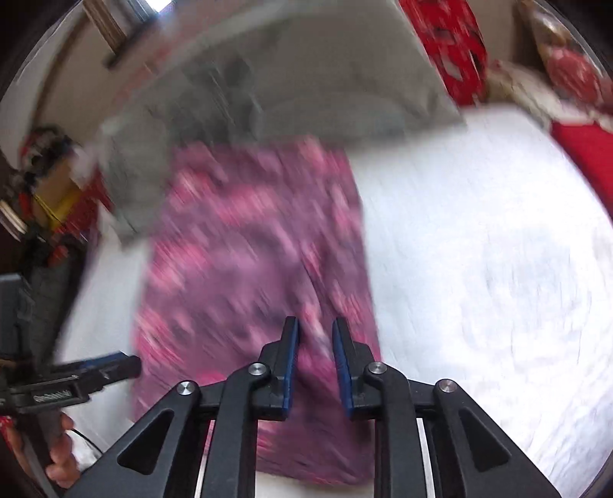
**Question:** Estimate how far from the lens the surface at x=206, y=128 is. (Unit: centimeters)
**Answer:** ~25.3 cm

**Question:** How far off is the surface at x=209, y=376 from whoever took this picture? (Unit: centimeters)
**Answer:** ~12.6 cm

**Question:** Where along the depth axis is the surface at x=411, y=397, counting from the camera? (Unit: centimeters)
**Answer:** ~6.0 cm

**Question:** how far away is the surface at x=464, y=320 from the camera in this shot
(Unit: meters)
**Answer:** ~0.123 m

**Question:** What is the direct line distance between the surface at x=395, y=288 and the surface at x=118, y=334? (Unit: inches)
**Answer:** ~13.4 in

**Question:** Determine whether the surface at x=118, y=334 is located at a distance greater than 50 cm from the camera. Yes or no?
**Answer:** no

